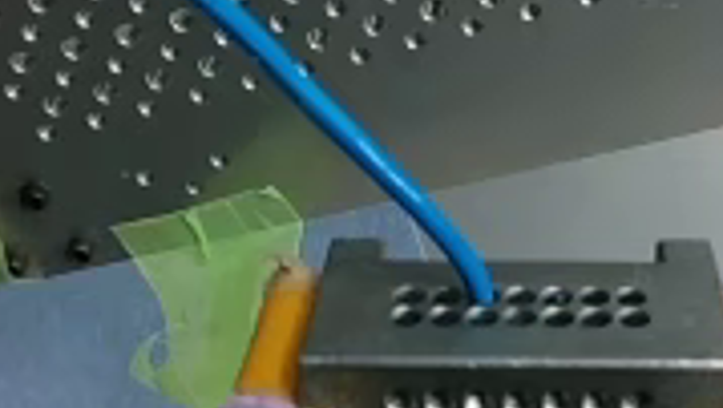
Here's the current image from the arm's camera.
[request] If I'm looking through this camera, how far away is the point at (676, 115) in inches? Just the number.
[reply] 16
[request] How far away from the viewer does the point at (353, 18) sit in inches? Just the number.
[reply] 16
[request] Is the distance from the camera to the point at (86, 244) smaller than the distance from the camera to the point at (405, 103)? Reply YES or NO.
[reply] NO
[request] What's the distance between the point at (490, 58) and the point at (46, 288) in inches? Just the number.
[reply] 13
